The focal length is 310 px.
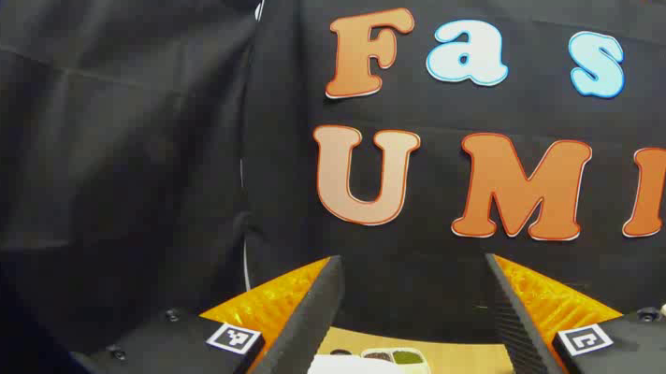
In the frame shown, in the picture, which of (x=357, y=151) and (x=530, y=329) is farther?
(x=357, y=151)

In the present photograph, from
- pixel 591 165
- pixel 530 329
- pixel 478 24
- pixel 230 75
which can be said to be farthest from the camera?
pixel 230 75

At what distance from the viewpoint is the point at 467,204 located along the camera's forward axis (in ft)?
2.43

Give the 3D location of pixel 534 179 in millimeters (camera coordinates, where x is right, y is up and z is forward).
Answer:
(521, 7, 654)

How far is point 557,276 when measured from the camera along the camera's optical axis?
643 millimetres

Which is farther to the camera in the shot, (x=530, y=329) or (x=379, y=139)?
(x=379, y=139)

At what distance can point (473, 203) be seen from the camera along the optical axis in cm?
73.2

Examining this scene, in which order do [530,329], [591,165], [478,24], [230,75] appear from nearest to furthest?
1. [530,329]
2. [591,165]
3. [478,24]
4. [230,75]

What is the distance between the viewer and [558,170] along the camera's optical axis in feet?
2.05

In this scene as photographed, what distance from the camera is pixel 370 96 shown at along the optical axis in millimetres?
867

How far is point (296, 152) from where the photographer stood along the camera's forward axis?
1.02 m

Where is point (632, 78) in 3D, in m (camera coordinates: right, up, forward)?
(0.883, 0.342, 0.495)

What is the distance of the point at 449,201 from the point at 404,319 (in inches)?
18.33

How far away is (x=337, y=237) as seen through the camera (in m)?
0.95

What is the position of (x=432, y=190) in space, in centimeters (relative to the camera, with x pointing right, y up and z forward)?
(27.0, -1.4, 78.7)

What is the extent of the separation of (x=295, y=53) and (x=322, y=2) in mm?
268

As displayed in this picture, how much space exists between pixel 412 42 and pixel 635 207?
91.7cm

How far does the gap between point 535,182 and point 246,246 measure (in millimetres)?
1028

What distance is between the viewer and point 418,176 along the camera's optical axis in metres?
0.80

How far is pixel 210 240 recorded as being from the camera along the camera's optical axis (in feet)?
3.13

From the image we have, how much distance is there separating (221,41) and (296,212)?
736 mm

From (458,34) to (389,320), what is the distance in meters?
1.06

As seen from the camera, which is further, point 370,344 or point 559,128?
point 370,344
